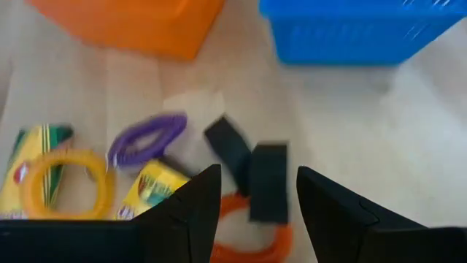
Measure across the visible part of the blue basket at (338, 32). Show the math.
True size ≈ 9.2 cm
Opposite edges: (273, 32), (442, 32)
Size in the image = 442 - 273 = 169 px
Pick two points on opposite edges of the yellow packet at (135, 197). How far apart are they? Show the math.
True size ≈ 4.1 cm
Opposite edges: (116, 213), (171, 169)
Size in the image = sqrt((171 - 116)^2 + (213 - 169)^2) = 70 px
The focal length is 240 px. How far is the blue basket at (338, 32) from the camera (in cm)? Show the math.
Distance = focal length * true size / size in the image = 240 * 9.2 / 169 = 13.1 cm
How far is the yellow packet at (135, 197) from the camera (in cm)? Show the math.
Distance = focal length * true size / size in the image = 240 * 4.1 / 70 = 14.1 cm
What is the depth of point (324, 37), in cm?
14.2
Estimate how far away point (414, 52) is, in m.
0.151
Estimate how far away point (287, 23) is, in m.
0.128
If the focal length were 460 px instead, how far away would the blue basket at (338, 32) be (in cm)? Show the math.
Distance = focal length * true size / size in the image = 460 * 9.2 / 169 = 25.0 cm
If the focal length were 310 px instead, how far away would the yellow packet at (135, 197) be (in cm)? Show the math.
Distance = focal length * true size / size in the image = 310 * 4.1 / 70 = 18.2 cm
